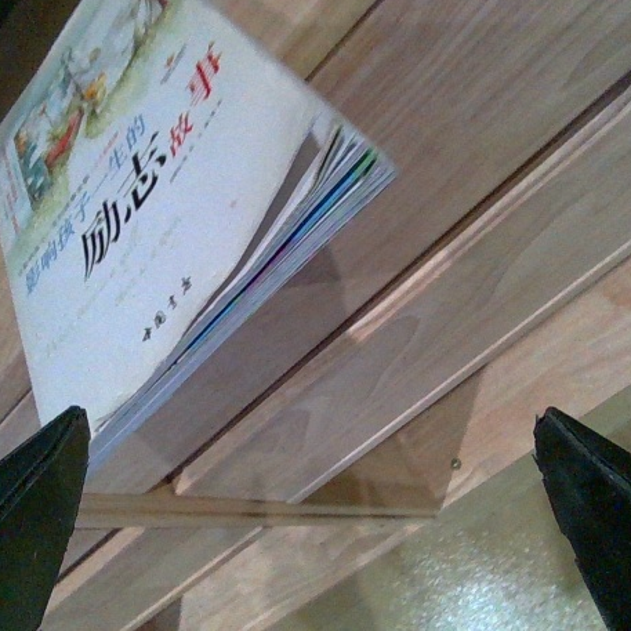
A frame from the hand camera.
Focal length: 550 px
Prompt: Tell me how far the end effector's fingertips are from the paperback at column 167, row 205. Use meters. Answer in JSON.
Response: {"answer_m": 0.096}

